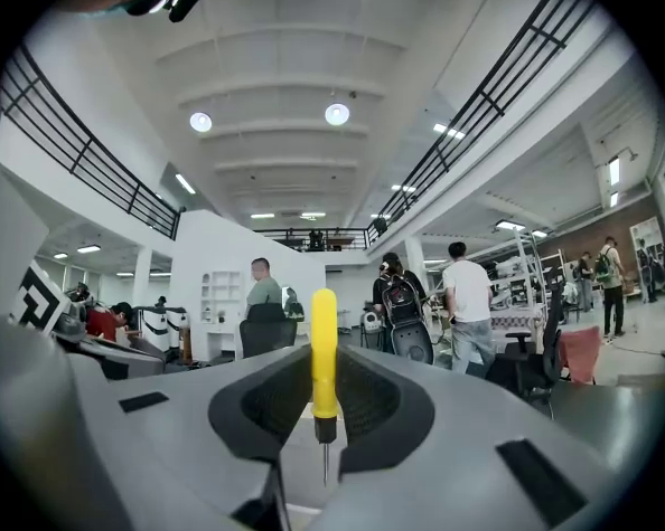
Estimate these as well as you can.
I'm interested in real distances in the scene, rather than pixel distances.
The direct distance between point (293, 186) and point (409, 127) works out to 4.9m.
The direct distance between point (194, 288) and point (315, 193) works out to 6.0m.
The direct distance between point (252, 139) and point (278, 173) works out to 1.7m.
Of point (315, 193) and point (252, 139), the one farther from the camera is point (315, 193).
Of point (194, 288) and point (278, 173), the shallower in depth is point (194, 288).
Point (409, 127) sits 3.3m from the camera.
